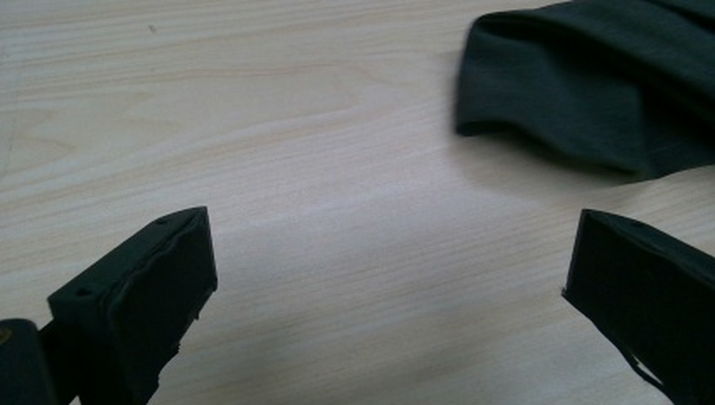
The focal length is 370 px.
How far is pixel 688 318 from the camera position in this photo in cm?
6.3

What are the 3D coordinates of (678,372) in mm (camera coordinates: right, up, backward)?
(57, -30, -65)

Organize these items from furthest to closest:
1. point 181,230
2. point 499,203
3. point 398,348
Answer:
point 499,203, point 398,348, point 181,230

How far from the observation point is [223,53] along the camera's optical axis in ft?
0.632

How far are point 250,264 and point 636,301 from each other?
119mm

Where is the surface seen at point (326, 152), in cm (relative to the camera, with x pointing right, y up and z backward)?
(-1.4, 2.3, -16.7)

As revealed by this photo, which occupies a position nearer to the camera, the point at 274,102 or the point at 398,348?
the point at 398,348

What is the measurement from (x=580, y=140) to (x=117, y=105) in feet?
0.714

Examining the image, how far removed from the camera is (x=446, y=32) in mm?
209

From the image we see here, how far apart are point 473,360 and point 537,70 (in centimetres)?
14.2

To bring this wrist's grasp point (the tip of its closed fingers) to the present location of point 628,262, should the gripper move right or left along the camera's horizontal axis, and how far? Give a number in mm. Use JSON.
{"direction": "right", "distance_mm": 45}

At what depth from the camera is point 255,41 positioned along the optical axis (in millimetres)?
198

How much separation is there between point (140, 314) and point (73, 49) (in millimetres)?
196

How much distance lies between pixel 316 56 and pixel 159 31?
87 millimetres

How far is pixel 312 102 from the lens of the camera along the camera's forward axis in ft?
0.592

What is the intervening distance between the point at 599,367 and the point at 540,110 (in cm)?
11.0

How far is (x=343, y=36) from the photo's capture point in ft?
0.668

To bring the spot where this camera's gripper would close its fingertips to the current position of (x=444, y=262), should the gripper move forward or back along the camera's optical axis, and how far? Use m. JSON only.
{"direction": "forward", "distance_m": 0.031}

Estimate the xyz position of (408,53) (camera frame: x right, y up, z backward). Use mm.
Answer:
(28, 82, -200)

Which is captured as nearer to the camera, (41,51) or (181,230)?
(181,230)

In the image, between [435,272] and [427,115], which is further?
[427,115]

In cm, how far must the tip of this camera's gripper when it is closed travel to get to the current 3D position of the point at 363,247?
3.5

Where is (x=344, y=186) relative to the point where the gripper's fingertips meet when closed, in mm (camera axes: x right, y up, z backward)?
(-15, 15, -46)

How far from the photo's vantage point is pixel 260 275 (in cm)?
13.9

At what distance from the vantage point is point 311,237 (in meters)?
0.147

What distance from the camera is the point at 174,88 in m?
0.180

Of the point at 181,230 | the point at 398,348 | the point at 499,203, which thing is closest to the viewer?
the point at 181,230
